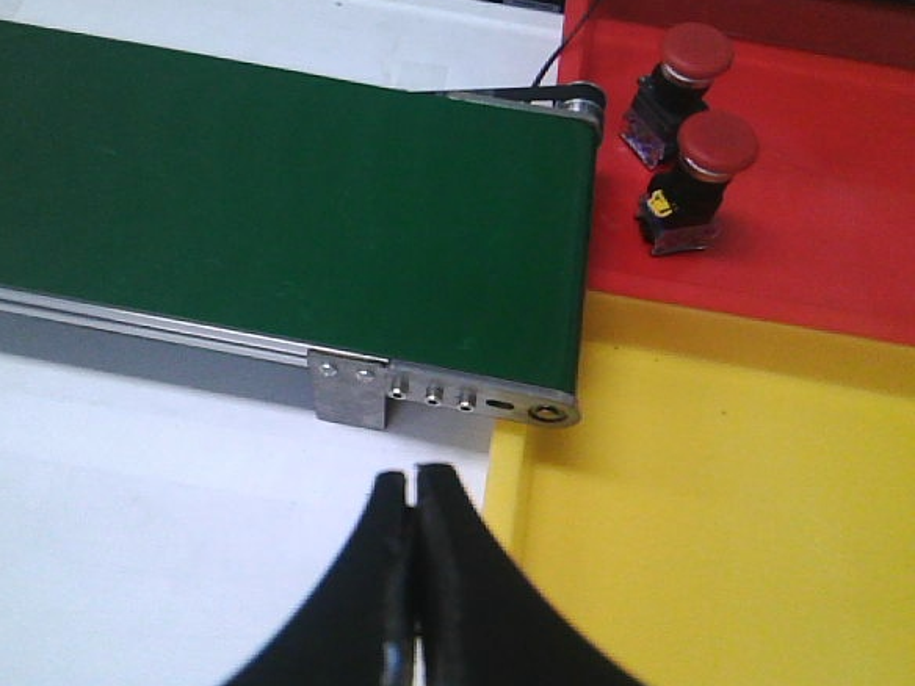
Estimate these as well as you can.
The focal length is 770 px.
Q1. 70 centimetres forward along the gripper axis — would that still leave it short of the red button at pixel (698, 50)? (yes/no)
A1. no

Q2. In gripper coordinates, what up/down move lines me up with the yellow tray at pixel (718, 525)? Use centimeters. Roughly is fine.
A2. down 14 centimetres

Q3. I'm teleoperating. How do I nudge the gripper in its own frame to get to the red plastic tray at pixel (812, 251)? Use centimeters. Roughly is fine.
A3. right 22 centimetres, then down 5 centimetres, then forward 33 centimetres

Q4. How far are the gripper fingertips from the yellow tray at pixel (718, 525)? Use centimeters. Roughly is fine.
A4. 28 centimetres

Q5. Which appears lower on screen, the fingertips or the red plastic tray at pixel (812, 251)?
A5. the fingertips

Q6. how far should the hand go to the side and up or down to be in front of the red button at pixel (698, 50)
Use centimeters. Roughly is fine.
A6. right 14 centimetres, then up 6 centimetres

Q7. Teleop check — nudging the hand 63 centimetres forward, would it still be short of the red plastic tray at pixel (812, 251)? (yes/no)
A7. no

